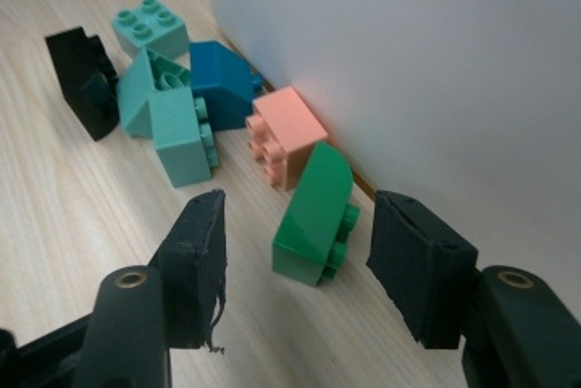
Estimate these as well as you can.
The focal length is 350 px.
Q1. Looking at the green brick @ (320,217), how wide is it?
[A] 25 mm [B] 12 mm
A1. [A]

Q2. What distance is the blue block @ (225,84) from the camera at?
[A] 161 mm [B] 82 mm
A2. [A]

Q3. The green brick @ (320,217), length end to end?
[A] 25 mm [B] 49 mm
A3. [B]

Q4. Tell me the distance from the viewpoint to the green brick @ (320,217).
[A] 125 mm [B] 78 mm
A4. [A]

